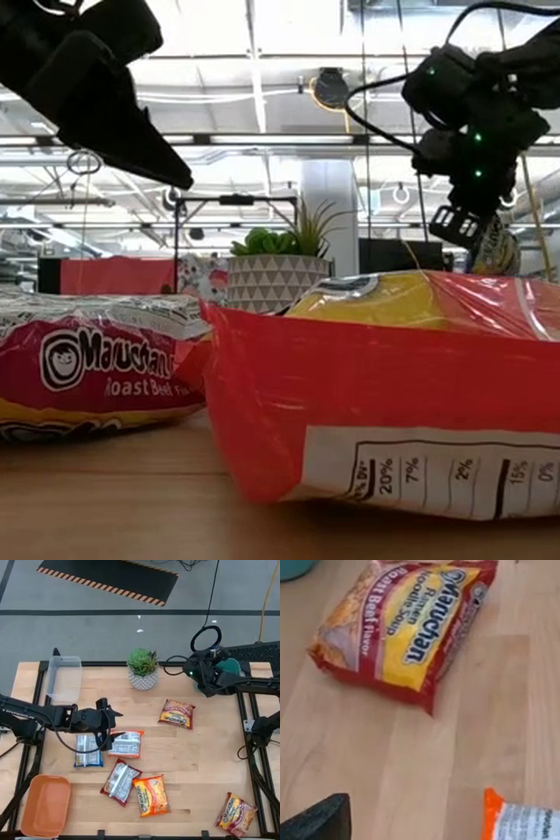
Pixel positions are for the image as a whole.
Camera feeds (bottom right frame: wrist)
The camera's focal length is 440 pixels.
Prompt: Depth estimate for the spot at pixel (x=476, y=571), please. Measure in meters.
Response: It's roughly 0.348m from the lens.

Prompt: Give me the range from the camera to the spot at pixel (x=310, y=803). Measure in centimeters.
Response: It's roughly 29.0cm from the lens.

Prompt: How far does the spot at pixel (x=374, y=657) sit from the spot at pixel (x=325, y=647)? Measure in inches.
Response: Just about 1.8in.

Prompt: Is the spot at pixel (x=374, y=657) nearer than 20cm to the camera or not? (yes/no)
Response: No

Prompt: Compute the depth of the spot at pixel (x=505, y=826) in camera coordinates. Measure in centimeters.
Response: 21.8cm or so.

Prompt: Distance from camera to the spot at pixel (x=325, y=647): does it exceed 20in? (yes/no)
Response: No

